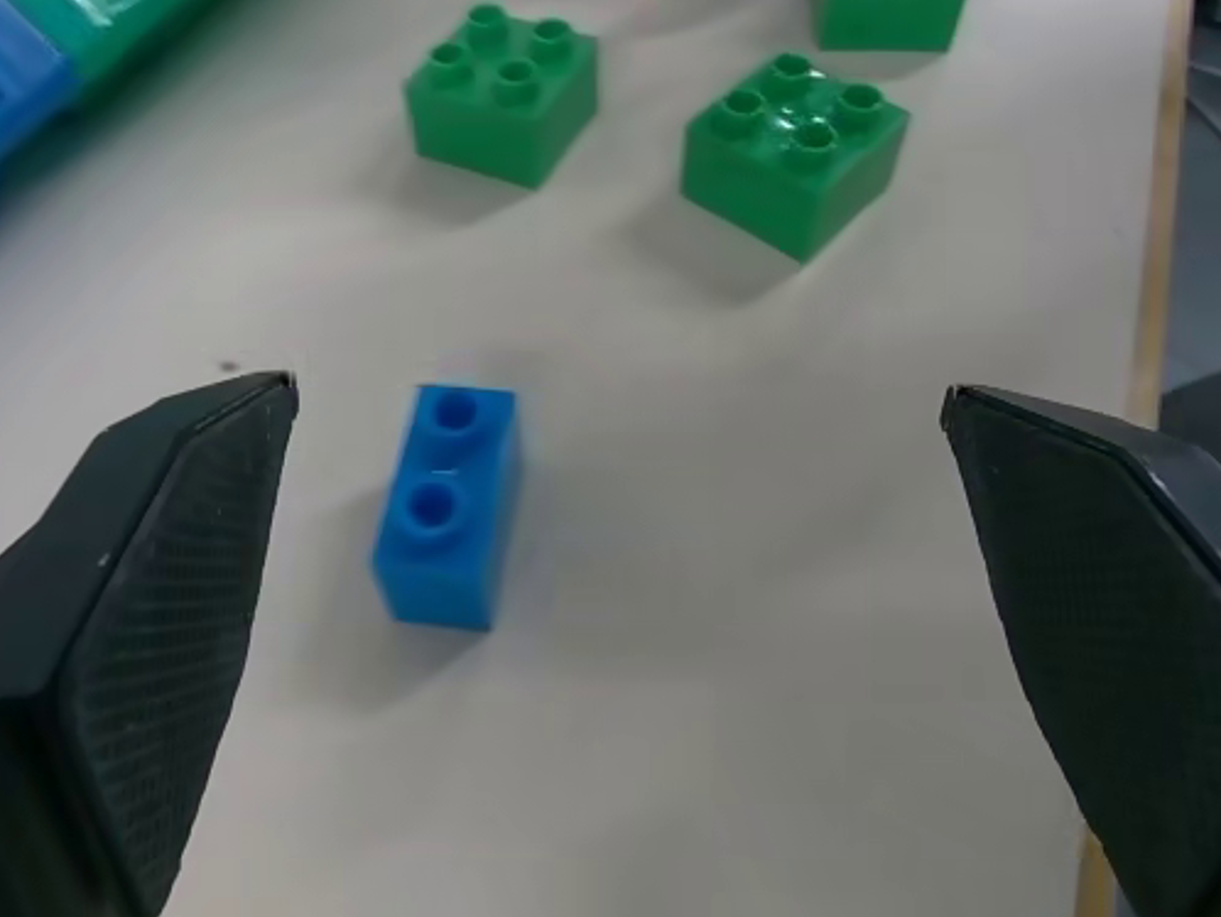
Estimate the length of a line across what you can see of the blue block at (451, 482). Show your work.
Real size: about 3.5 cm
Edge pixels: (428, 623), (467, 388)
Size in pixels = sqrt((467 - 428)^2 + (623 - 388)^2) = 238 px
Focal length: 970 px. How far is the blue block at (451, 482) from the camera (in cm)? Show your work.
Distance from the camera = focal length * real size / size in pixels = 970 * 3.5 / 238 = 14.3 cm
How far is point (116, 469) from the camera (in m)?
0.072
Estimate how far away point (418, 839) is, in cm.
12.1
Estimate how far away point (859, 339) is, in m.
0.174
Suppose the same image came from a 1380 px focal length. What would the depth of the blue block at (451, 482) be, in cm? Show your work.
Distance from the camera = focal length * real size / size in pixels = 1380 * 3.5 / 238 = 20.3 cm
